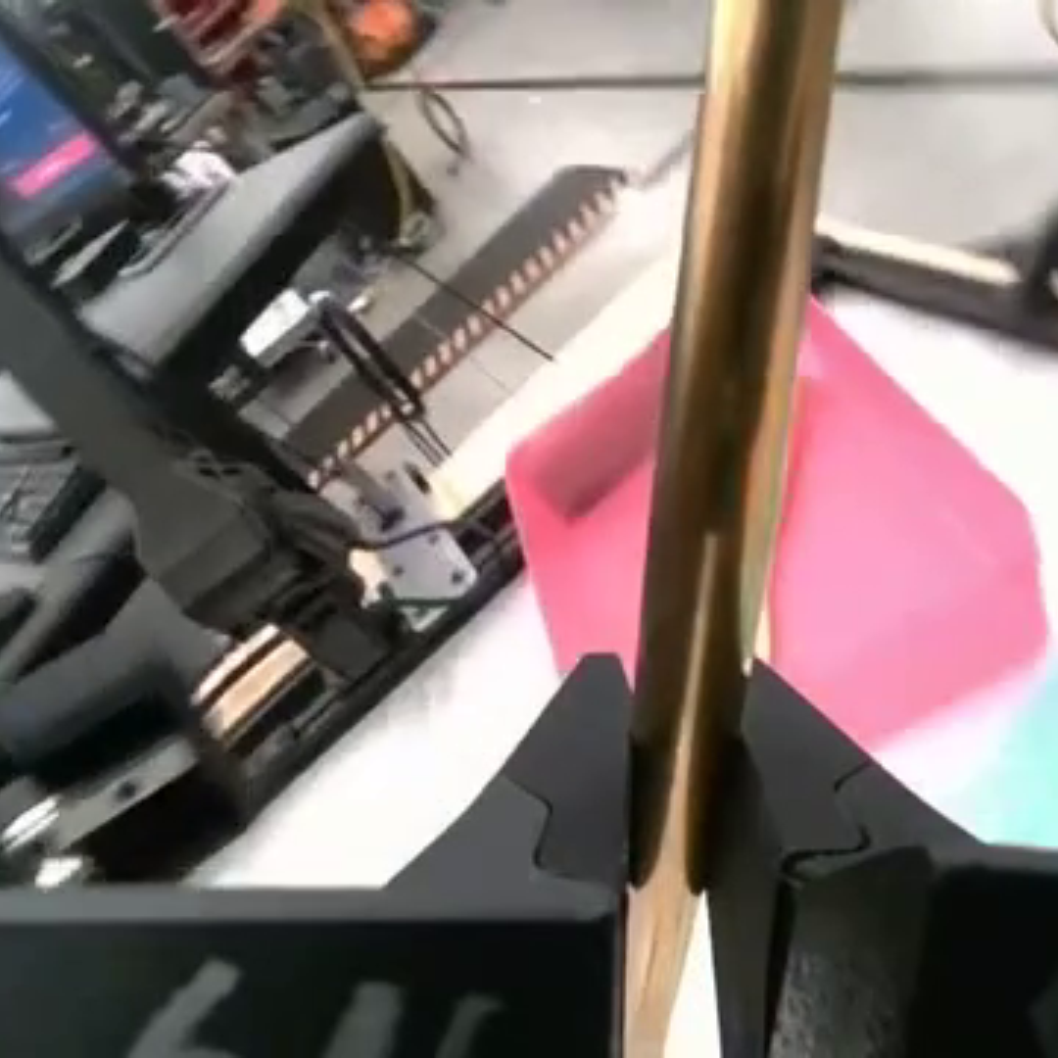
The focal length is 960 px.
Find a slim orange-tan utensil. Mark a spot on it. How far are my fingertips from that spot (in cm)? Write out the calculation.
Where the fingertips would meet: at (633, 697), depth ~ 10.9 cm
Slim orange-tan utensil: at (750, 354), depth ~ 6.8 cm
Ahead = object depth - fingertip depth = 6.8 - 10.9 = -4.1 cm
Right of the fingertips ~ 0.4 cm
Down from the fingertips ~ -3.1 cm
Straight-line distance = sqrt(ahead**2 + right**2 + down**2) = sqrt((-4.1)**2 + 0.4**2 + (-3.1)**2) = 5.2 cm
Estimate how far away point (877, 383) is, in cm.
42.8
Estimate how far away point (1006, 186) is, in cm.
195.2
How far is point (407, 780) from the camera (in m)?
0.519
